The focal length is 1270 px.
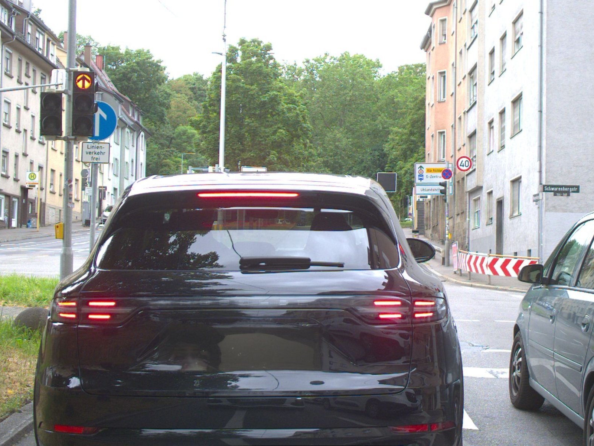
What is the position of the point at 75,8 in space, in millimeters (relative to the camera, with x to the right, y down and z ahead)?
(-2758, -2648, 15867)

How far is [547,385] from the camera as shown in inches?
367

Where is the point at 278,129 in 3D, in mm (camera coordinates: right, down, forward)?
(-879, -4547, 62428)

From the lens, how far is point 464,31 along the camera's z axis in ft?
194

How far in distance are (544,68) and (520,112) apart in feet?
17.6

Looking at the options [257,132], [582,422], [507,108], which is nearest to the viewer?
[582,422]

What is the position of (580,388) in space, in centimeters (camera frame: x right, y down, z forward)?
(180, 104, 804)

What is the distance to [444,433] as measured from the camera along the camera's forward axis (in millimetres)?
5195

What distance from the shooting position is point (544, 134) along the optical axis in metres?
37.1

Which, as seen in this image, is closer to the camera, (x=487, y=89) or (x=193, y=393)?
(x=193, y=393)

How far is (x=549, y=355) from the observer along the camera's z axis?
9.04m

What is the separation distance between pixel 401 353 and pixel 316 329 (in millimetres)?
371

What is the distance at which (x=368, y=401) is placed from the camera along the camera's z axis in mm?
5131

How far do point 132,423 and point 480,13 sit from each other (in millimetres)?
49255

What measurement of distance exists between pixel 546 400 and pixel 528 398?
14 cm

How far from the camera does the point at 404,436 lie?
5.06 metres

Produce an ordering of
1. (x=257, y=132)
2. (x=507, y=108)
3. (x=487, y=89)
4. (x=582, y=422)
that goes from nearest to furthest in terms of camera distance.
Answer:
(x=582, y=422), (x=507, y=108), (x=487, y=89), (x=257, y=132)

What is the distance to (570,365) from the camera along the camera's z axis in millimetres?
8071

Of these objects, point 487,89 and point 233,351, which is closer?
point 233,351

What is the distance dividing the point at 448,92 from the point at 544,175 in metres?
28.3

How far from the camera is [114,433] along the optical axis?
17.1ft

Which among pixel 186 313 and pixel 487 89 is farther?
pixel 487 89

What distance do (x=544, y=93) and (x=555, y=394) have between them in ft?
95.2
